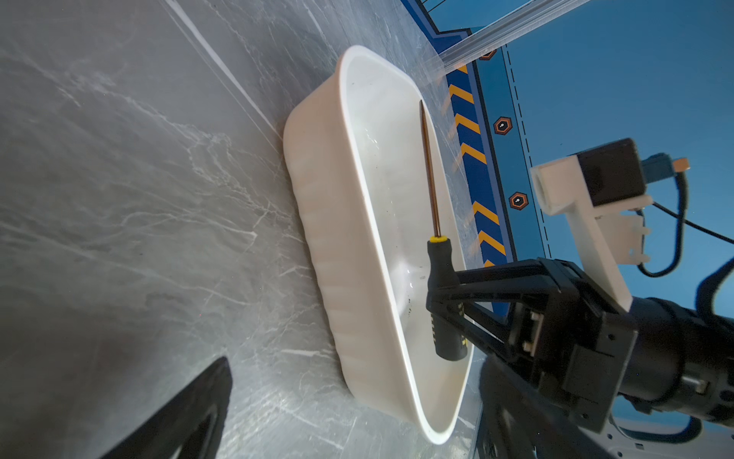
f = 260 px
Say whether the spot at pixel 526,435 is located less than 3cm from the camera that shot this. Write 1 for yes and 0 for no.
0
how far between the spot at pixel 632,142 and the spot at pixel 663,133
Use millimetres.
It comes to 682mm.
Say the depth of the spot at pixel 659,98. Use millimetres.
It's 560mm away.
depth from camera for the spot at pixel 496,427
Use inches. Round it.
3in from the camera.
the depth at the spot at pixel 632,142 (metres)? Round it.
It's roughly 0.14m from the lens.
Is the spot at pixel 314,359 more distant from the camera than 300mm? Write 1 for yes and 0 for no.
0
